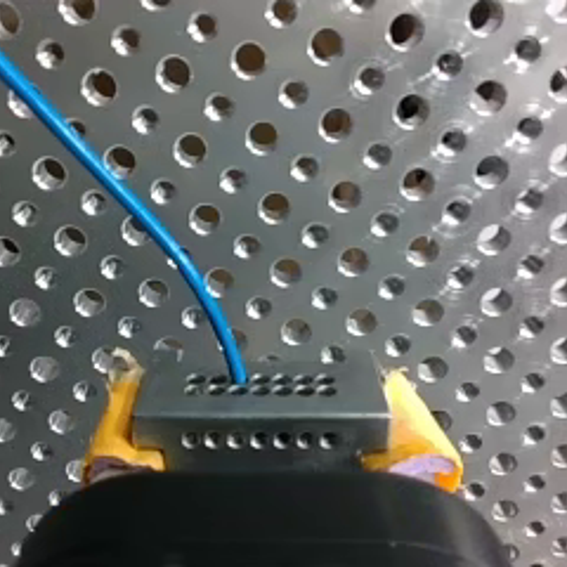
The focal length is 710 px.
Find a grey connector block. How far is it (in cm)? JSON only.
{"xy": [298, 419], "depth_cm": 11.7}
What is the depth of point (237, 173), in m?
0.20
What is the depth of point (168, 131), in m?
0.19
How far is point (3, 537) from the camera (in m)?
0.25
